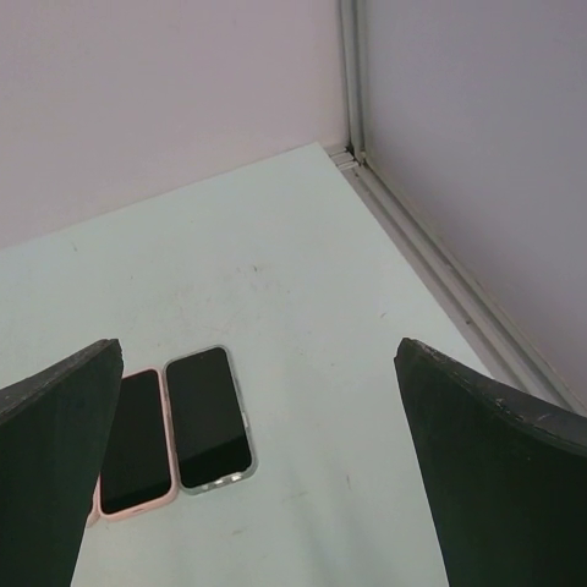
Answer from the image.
### The phone seen at column 215, row 457, relative to the gripper: left side or right side?
left

### Distance, please: fingertips to the pink case seen at column 170, row 495.
0.333 metres

### Along the approach axis only, how far from the fingertips to the phone seen at column 215, row 457?
0.083 metres

